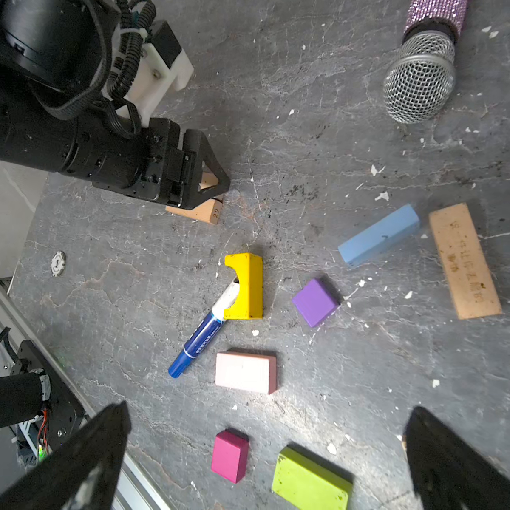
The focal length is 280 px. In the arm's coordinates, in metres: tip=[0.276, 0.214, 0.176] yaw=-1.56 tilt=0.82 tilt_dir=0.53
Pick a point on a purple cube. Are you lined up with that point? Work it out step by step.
Purple cube: pixel (314, 302)
Going straight down, the gripper lands at: (357, 360)
Gap right in the picture ~ -0.030 m
Gap up in the picture ~ 0.045 m
Picture right, in the arm's axes = (cos(yaw), sin(yaw)) = (cos(-1.56), sin(-1.56)) = (0.011, -1.000)
Picture up, in the arm's axes = (-sin(yaw), cos(yaw)) = (1.000, 0.011)
Move = gap right * picture right + gap up * picture up = -0.030 * (0.011, -1.000) + 0.045 * (1.000, 0.011) = (0.045, 0.030) m
New position = tip + move = (0.276, 0.214) + (0.045, 0.030) = (0.321, 0.244) m
Length of the move = sqrt(0.045**2 + 0.030**2) = 0.054 m
Lined up (within 0.02 m)? 0.054 >= 0.02, so no
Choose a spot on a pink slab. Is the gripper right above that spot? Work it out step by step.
Pink slab: pixel (244, 372)
Going straight down, the gripper lands at: (357, 360)
Gap right in the picture ~ -0.101 m
Gap up in the picture ~ -0.012 m
Picture right, in the arm's axes = (cos(yaw), sin(yaw)) = (cos(-1.56), sin(-1.56)) = (0.011, -1.000)
Picture up, in the arm's axes = (-sin(yaw), cos(yaw)) = (1.000, 0.011)
Move = gap right * picture right + gap up * picture up = -0.101 * (0.011, -1.000) + (-0.012) * (1.000, 0.011) = (-0.013, 0.101) m
New position = tip + move = (0.276, 0.214) + (-0.013, 0.101) = (0.263, 0.315) m
Length of the move = sqrt((-0.013)**2 + 0.101**2) = 0.102 m
Lined up (within 0.02 m)? 0.102 >= 0.02, so no
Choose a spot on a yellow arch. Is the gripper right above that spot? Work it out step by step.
Yellow arch: pixel (246, 287)
Going straight down, the gripper lands at: (357, 360)
Gap right in the picture ~ -0.090 m
Gap up in the picture ~ 0.060 m
Picture right, in the arm's axes = (cos(yaw), sin(yaw)) = (cos(-1.56), sin(-1.56)) = (0.011, -1.000)
Picture up, in the arm's axes = (-sin(yaw), cos(yaw)) = (1.000, 0.011)
Move = gap right * picture right + gap up * picture up = -0.090 * (0.011, -1.000) + 0.060 * (1.000, 0.011) = (0.059, 0.091) m
New position = tip + move = (0.276, 0.214) + (0.059, 0.091) = (0.335, 0.305) m
Length of the move = sqrt(0.059**2 + 0.091**2) = 0.108 m
Lined up (within 0.02 m)? 0.108 >= 0.02, so no
